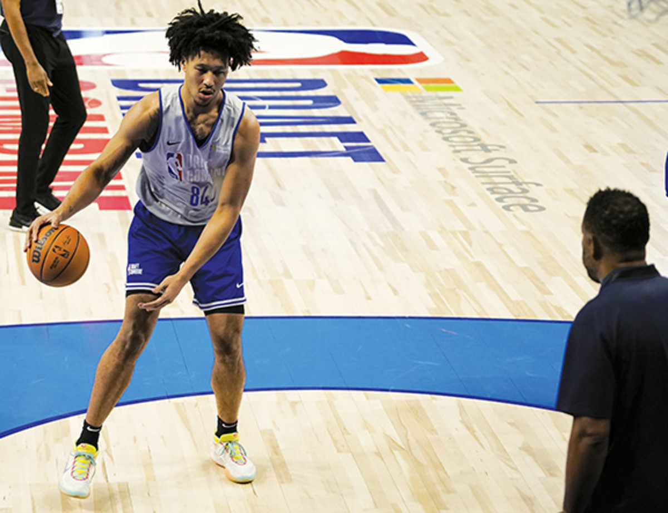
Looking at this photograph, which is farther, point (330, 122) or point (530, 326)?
point (330, 122)

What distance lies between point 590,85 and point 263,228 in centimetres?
566

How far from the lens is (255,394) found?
336 inches

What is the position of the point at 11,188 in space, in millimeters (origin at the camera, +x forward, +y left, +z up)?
(12182, 1871, 394)

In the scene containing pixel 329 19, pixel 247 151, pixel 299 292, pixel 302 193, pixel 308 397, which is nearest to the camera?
pixel 247 151

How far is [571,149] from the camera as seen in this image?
46.2 ft

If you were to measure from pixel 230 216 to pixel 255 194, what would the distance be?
218 inches

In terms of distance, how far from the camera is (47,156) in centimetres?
1139

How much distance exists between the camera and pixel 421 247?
11299mm

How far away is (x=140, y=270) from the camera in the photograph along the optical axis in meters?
7.01

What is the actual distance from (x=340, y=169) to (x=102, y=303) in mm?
3527

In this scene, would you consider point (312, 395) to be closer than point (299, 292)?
Yes

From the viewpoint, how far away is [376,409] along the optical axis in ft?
27.5

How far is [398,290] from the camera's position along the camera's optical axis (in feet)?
34.1

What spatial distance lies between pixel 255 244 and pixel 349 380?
2.55m

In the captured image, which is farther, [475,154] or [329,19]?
[329,19]

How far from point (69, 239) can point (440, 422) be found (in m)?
1.75

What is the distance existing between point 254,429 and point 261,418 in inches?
6.3

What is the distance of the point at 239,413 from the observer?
826 centimetres

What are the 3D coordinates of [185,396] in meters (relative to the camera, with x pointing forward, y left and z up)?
(8.45, 0.60, -0.56)

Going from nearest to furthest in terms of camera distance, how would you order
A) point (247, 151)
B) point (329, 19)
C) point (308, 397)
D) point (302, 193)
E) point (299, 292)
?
point (247, 151)
point (308, 397)
point (299, 292)
point (302, 193)
point (329, 19)

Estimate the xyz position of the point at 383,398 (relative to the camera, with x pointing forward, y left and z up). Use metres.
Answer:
(8.55, -0.20, -0.58)

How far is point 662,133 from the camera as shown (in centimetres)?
1475
